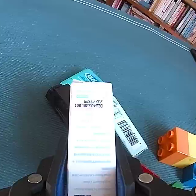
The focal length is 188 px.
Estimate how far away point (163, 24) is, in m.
1.17
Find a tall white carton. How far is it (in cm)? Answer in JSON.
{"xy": [91, 135], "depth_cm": 9.5}
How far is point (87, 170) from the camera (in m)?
0.09
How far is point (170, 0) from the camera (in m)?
1.11
